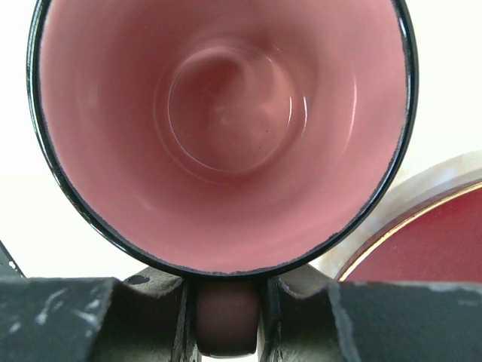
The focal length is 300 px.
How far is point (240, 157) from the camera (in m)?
0.135
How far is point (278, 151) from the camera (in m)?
0.130
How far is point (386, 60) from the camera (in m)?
0.077
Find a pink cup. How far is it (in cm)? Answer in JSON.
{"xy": [223, 136], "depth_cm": 13.4}
